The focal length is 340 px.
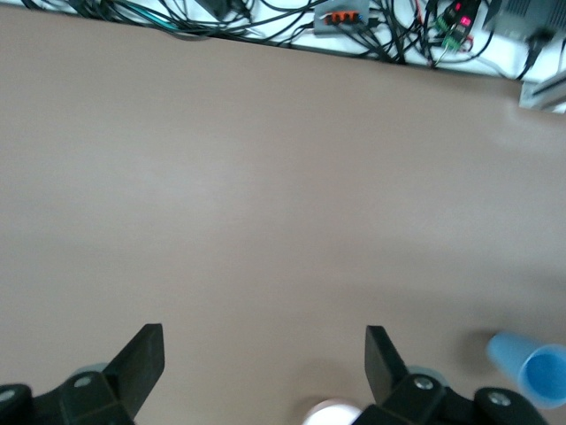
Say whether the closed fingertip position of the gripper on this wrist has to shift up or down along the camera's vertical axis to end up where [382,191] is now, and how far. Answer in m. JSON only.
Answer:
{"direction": "up", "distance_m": 0.105}

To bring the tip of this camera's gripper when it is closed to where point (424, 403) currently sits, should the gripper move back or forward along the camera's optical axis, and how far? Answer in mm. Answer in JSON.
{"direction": "back", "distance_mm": 69}

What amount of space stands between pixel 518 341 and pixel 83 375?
2.075 ft

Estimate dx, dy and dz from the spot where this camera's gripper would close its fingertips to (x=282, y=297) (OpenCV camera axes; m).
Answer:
(0.005, 0.080, 0.435)

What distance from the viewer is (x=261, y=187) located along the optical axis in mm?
600

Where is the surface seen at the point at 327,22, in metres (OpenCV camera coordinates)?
(0.069, -0.318, 0.559)

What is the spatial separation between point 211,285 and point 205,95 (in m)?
0.335

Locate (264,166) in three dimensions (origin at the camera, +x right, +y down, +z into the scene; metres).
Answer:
(-0.036, -0.086, 0.599)

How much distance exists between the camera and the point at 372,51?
0.588m

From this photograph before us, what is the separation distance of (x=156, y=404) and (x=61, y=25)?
69.5cm

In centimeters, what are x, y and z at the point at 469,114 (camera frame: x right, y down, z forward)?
(31.8, -17.6, 59.0)

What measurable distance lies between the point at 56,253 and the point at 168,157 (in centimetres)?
26.6

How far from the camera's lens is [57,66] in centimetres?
60.8

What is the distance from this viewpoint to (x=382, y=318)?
595mm

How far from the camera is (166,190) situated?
1.980 ft

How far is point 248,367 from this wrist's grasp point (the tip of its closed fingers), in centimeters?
48.4

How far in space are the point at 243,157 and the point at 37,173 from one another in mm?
372

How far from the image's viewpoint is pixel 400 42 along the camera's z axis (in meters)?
0.576

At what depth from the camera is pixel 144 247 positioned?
0.604 metres

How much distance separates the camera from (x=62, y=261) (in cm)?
60.7

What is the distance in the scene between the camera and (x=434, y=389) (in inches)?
3.98

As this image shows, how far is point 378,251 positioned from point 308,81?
32.1 cm
